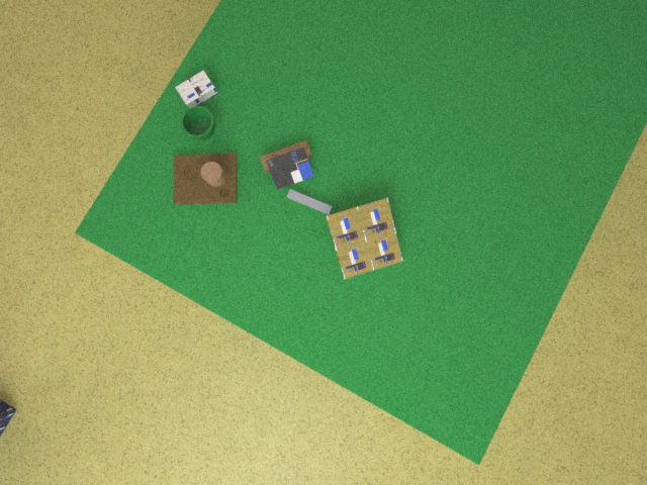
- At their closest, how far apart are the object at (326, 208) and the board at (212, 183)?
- 0.119 m
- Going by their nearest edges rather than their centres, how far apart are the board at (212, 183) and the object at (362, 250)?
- 0.215 m
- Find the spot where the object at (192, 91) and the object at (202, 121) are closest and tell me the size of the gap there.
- 0.016 m
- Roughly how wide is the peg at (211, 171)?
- 0.048 m
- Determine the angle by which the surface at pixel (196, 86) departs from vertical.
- 90 degrees
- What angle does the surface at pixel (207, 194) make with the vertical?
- 90 degrees
